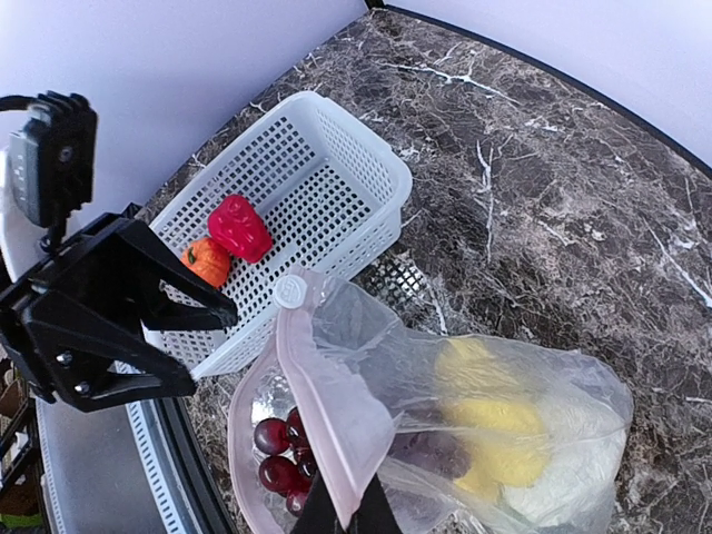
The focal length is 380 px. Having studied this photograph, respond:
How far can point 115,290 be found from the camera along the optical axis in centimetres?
18.5

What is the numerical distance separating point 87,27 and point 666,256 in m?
0.915

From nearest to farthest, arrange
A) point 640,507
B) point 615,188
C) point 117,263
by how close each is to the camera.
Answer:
point 117,263
point 640,507
point 615,188

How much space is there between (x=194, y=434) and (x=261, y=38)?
2.352ft

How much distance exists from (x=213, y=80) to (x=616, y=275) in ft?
2.474

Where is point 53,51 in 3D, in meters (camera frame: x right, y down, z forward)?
(-0.522, -0.387, 0.466)

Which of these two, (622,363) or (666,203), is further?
(666,203)

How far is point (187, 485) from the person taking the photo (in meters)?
0.426

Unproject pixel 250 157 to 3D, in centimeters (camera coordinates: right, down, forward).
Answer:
(-13.1, -15.3, 50.2)

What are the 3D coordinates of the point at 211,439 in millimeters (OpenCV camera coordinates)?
(-173, 223, 440)

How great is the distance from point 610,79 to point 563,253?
263mm

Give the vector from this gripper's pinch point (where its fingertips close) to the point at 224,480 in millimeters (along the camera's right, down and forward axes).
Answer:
(-152, 213, 316)

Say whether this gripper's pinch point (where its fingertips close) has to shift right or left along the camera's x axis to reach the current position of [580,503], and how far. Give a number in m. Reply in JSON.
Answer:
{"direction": "right", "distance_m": 0.193}

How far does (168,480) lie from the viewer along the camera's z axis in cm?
43.9

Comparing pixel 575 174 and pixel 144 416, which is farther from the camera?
pixel 144 416

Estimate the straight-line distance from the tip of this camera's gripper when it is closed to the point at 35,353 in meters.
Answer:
0.161

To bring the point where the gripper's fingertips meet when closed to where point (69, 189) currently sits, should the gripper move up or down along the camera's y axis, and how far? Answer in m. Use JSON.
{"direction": "up", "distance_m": 0.086}

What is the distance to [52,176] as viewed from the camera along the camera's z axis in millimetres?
120

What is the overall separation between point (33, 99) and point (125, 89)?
0.638 meters

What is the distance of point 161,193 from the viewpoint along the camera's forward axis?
729 mm

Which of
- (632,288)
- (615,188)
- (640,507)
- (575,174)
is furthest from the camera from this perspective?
(575,174)

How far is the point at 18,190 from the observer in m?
0.114

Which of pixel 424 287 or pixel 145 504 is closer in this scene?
pixel 424 287

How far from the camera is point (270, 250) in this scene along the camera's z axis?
0.514 meters

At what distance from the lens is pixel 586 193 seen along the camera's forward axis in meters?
0.365

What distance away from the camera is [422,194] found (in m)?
0.456

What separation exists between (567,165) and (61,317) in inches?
18.92
